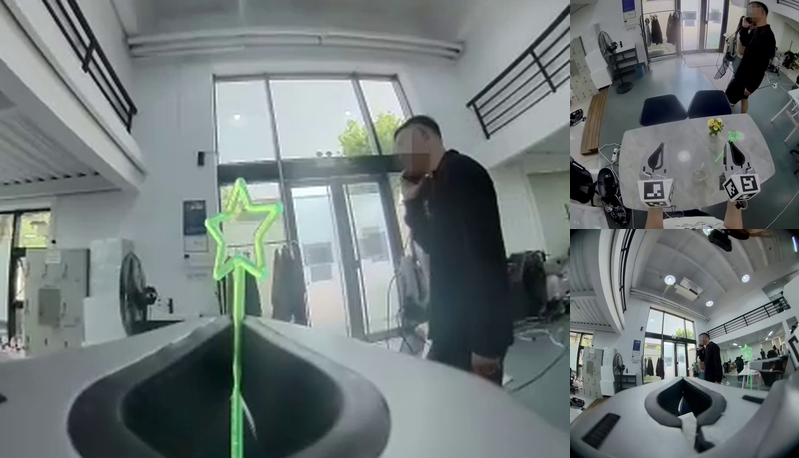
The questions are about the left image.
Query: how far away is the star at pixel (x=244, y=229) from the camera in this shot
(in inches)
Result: About 133.3 in
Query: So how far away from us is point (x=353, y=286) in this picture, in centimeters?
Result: About 359.3 cm
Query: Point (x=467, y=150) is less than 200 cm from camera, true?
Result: No
